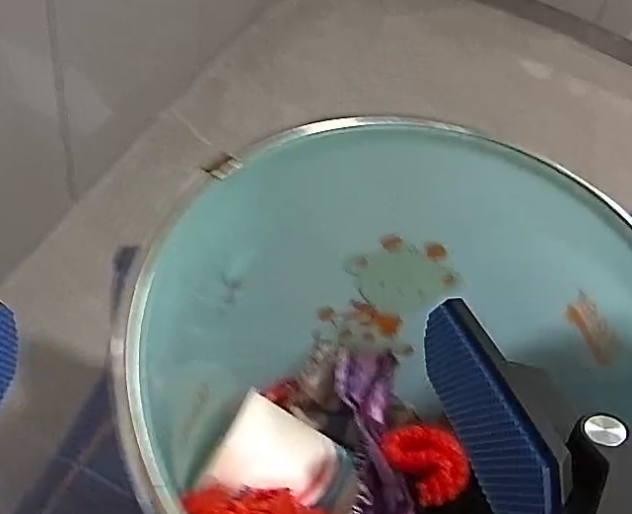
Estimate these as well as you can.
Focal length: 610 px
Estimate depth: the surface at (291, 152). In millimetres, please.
Estimated at 246 millimetres.
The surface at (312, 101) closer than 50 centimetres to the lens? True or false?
False
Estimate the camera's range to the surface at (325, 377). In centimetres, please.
The surface at (325, 377) sits about 36.5 centimetres away.
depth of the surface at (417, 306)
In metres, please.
Approximately 0.344 metres.
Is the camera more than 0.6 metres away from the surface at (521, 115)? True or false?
True
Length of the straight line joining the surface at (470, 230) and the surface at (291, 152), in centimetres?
Roughly 10.6 centimetres.
